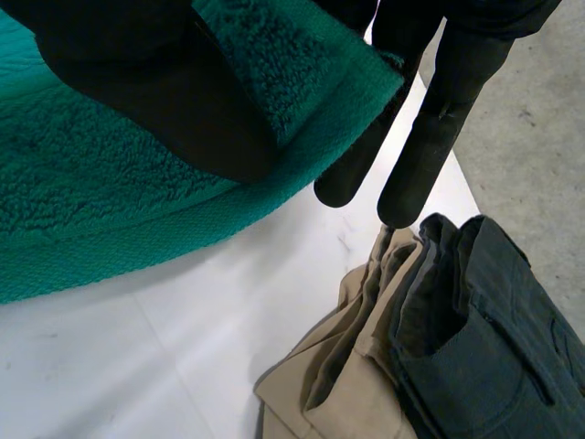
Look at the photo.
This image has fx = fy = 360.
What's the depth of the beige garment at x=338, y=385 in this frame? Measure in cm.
I'd say 16.6 cm.
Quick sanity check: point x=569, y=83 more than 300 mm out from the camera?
Yes
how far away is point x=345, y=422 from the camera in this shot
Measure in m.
Its depth is about 0.158 m.
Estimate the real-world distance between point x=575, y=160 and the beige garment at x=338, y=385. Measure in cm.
roughly 51.5 cm
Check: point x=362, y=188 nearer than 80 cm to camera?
Yes
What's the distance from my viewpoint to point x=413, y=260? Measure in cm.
Somewhere near 24.7 cm.
